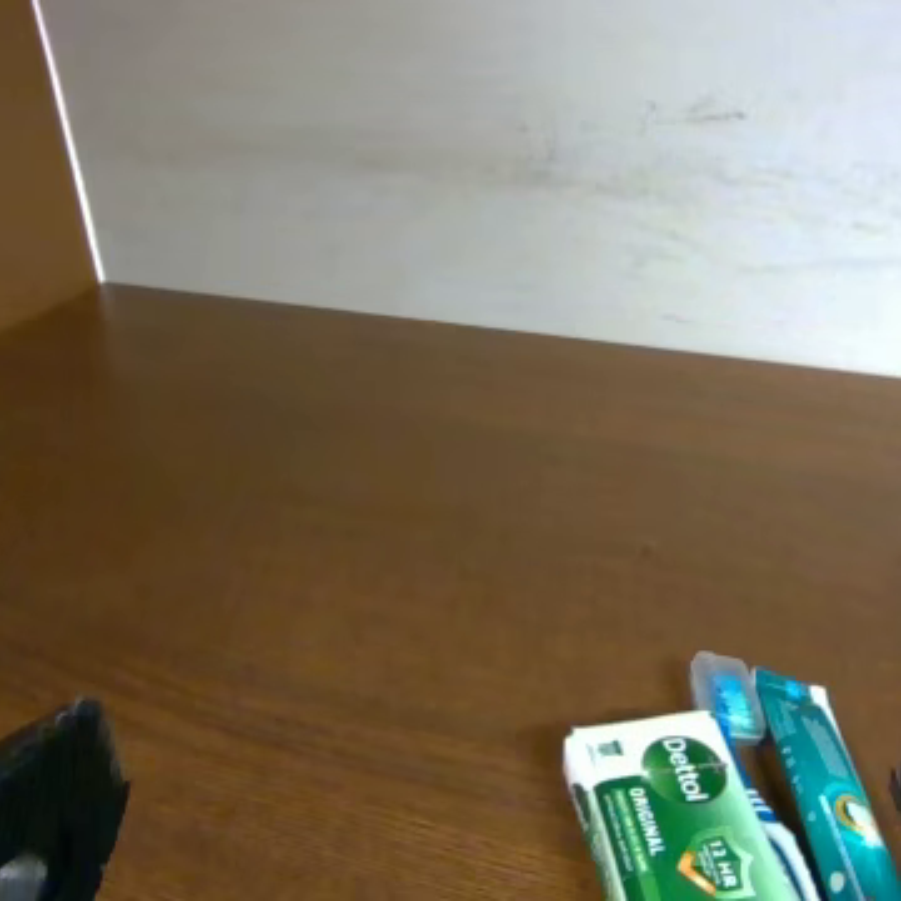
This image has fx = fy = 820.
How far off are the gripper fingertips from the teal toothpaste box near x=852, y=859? 20.4 centimetres.
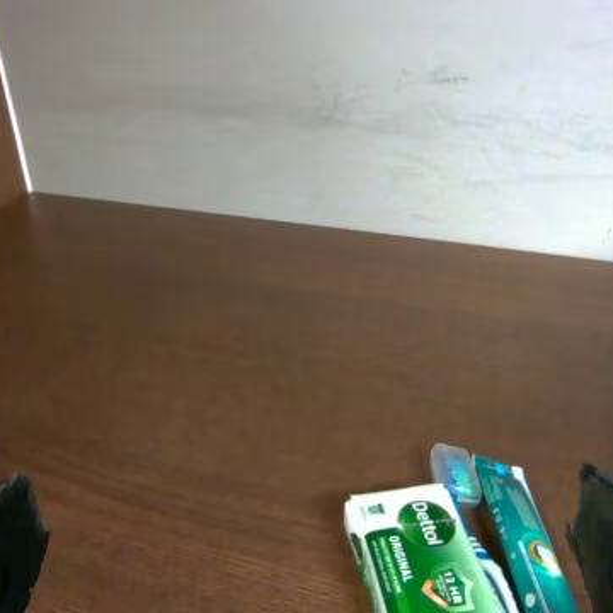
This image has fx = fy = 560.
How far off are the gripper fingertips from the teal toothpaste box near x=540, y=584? 20.4 centimetres.
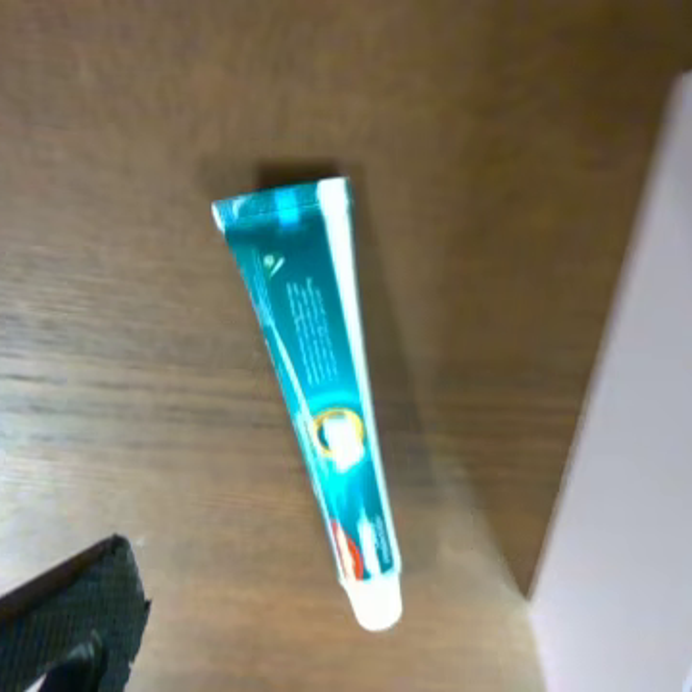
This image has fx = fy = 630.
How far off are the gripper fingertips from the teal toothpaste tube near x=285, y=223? 10.3 centimetres.
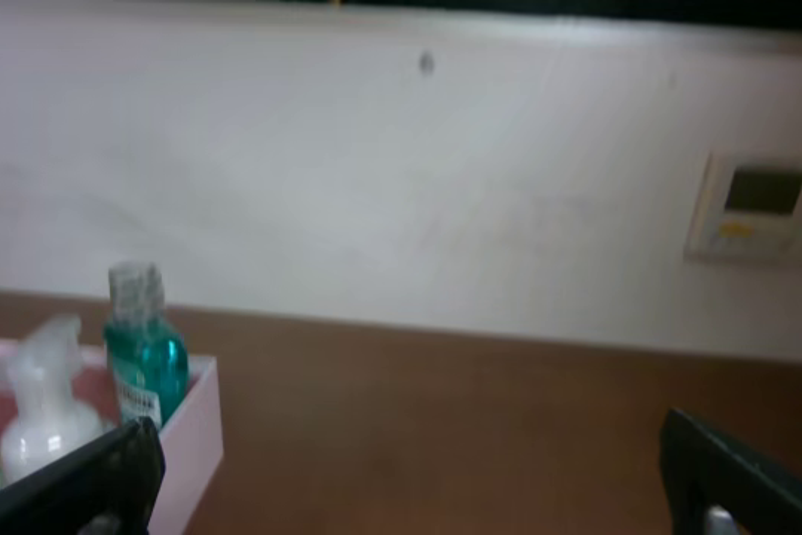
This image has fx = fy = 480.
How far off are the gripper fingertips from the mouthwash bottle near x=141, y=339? 29.1 centimetres.
